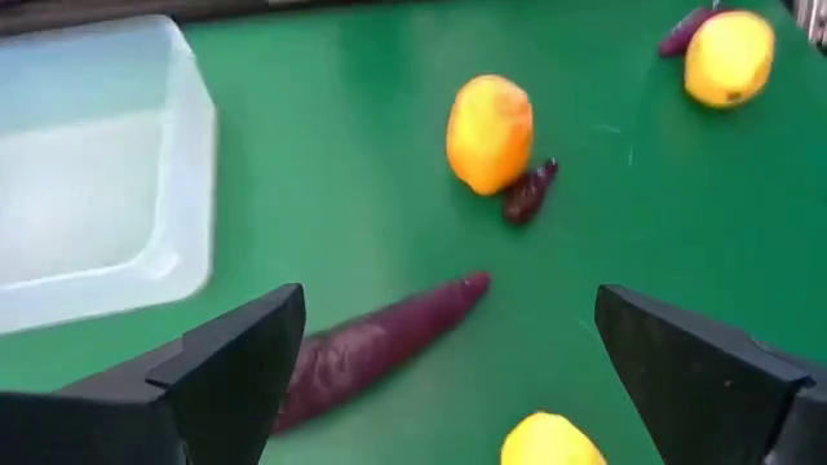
Query: Which piece, left or right, would the purple eggplant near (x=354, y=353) land in if the picture were sliced top to bottom at a point between the yellow lemon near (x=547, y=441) and the purple eggplant?
Result: left
Query: Would an arrow drawn from the gripper pointing toward the purple eggplant aim to the left or right?
Result: left
Query: If the camera wanted to lean toward the yellow lemon, which way would it lean, right or left?
Result: right
